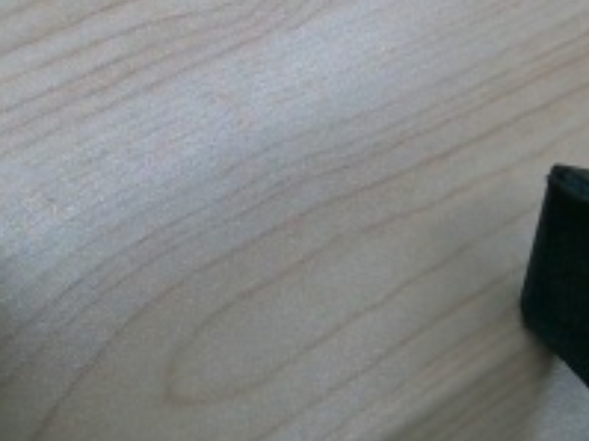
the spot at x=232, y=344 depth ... 9.6 centimetres
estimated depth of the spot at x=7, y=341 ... 9.0 centimetres
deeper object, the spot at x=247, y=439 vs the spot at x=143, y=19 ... the spot at x=143, y=19
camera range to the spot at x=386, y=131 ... 11.4 centimetres
